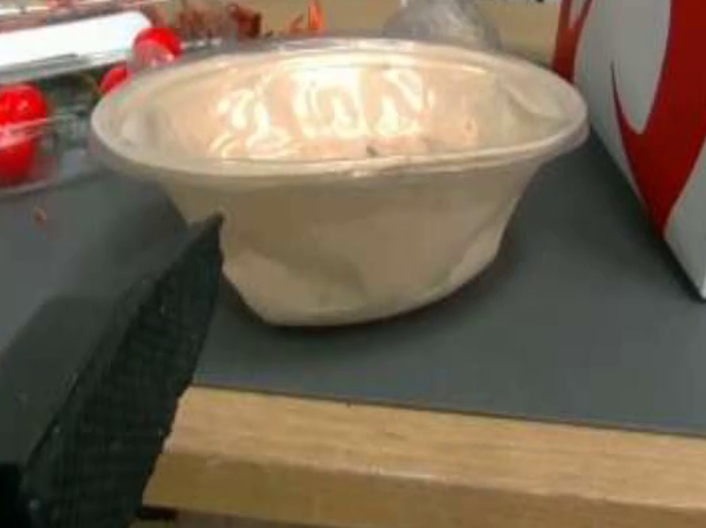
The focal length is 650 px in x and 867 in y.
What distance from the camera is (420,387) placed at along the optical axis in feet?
0.866

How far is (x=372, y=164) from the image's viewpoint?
22.6 cm

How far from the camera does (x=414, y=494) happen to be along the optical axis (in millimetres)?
232

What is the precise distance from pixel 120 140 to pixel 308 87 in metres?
0.115

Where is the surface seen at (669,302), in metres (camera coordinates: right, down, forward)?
(0.156, 0.015, 0.303)

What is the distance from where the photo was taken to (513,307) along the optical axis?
0.303 meters

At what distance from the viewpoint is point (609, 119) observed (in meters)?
0.402

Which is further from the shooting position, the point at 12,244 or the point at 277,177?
the point at 12,244

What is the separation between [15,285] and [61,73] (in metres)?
0.172

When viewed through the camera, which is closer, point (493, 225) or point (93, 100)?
point (493, 225)

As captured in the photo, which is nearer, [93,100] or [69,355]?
[69,355]

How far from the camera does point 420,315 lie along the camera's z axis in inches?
11.72

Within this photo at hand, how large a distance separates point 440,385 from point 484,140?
11.6cm

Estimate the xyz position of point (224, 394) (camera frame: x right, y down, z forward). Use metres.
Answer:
(-0.049, 0.038, 0.263)

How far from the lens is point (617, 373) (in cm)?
26.7

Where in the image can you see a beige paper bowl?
[345,154]

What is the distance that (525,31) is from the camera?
2.257ft

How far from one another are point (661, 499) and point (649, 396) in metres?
0.044
